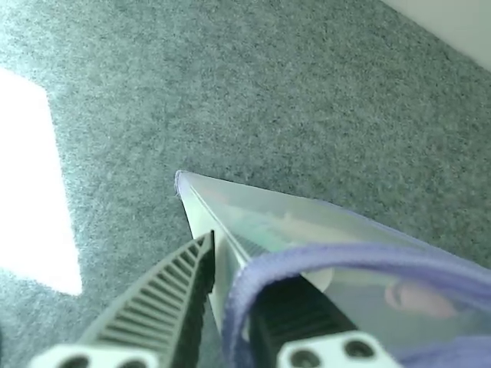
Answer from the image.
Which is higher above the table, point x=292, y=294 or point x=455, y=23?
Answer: It's point x=292, y=294.
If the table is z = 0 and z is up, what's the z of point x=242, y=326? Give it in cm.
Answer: Its height is 19.0 cm.
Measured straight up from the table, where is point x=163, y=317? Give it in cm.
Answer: It's 19.9 cm up.
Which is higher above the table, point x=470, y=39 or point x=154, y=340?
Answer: Point x=154, y=340 is higher.
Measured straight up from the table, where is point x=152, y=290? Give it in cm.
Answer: Its height is 18.8 cm.
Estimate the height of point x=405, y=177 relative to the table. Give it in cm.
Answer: Its height is 0.0 cm.
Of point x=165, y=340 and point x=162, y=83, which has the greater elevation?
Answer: Point x=165, y=340 is higher.
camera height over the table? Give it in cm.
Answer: The camera is at 29.7 cm.
